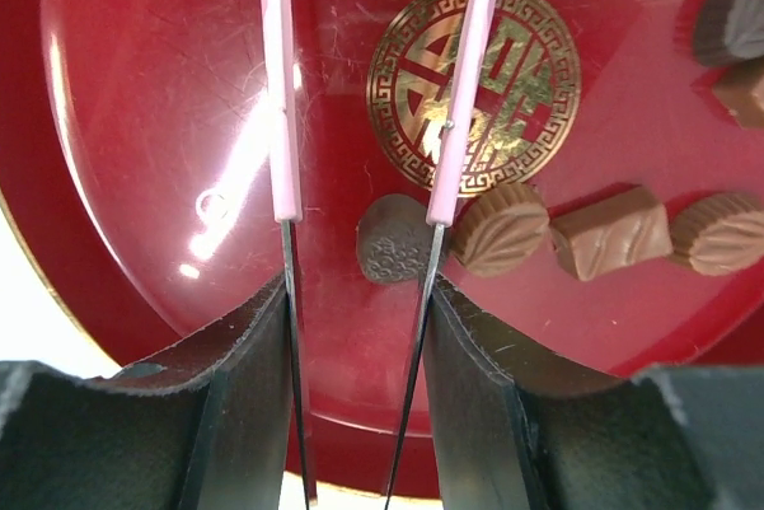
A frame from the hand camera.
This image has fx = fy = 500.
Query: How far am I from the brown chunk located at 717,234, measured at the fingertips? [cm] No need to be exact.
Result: 12 centimeters
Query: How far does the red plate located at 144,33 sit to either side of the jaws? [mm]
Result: 68 millimeters to the left
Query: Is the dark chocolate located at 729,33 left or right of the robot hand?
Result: Right
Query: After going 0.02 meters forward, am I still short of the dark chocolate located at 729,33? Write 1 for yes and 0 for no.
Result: 1
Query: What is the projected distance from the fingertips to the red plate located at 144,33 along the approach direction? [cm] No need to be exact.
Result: 6 centimeters
